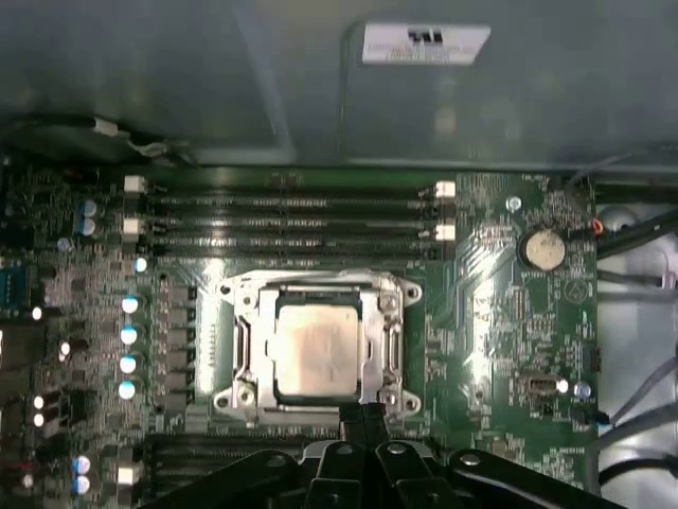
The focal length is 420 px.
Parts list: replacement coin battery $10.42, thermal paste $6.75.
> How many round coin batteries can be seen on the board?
There is one coin battery.
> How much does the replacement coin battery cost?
The replacement coin battery costs $10.42.
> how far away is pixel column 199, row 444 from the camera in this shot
Estimated at 8.1 inches.
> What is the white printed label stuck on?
The grey metal panel
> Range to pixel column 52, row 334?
Pixel column 52, row 334 sits about 8.2 inches away.
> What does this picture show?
A black gripper reaches over a green computer motherboard with a processor in its socket, memory slots and cables, inside a metal case.
